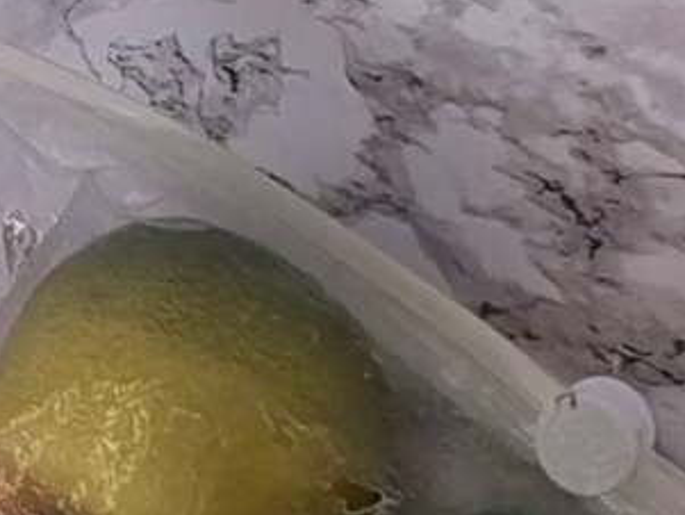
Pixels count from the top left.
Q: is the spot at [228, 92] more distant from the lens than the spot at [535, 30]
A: yes
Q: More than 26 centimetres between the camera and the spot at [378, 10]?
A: no
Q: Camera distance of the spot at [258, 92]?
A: roughly 20.2 centimetres
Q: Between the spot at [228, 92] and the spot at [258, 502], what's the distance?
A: roughly 12.8 centimetres
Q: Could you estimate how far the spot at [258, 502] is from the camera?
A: roughly 10.7 centimetres
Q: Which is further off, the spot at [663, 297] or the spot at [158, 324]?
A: the spot at [663, 297]
